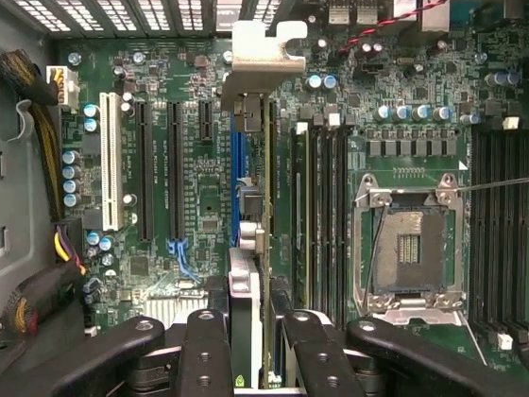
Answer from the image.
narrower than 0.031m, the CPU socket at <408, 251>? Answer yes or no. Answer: No
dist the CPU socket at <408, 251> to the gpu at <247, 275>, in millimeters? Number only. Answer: 161
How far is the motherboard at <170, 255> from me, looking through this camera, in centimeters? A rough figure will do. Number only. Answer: 25
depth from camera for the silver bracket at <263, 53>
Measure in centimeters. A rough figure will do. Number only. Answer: 12
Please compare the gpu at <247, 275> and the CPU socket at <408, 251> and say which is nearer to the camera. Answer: gpu
